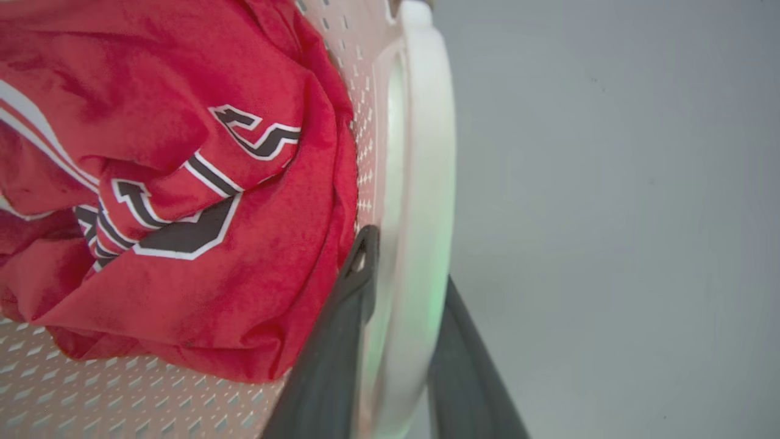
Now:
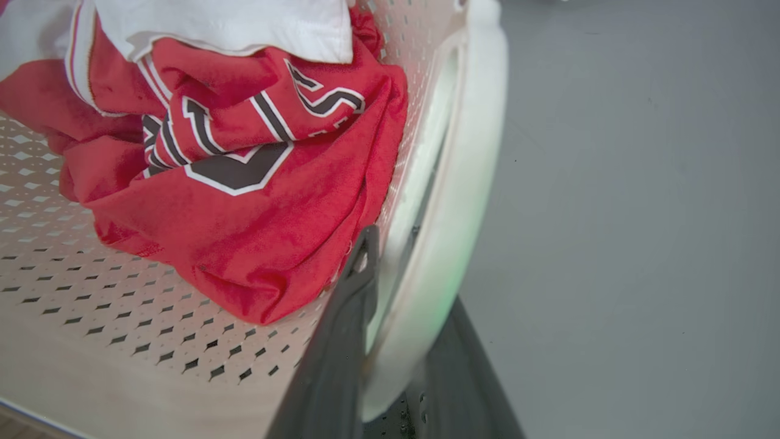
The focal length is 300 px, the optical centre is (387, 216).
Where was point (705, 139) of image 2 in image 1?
[685, 133]
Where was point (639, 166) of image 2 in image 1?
[603, 187]
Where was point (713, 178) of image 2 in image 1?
[698, 188]
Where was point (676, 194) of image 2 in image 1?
[654, 221]
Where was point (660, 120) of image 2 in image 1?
[626, 112]
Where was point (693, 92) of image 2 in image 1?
[665, 65]
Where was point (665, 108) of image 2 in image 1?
[630, 94]
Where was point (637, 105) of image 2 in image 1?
[592, 93]
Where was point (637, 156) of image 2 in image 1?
[599, 172]
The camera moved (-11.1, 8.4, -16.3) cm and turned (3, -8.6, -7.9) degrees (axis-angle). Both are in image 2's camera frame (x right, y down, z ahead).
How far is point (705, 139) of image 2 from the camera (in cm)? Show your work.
In image 1: (685, 133)
Lens distortion: too large to triangulate
Depth by eye ≈ 39.6 cm
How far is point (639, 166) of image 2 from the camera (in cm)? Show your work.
In image 1: (603, 187)
Lens distortion: too large to triangulate
Depth by eye ≈ 39.3 cm
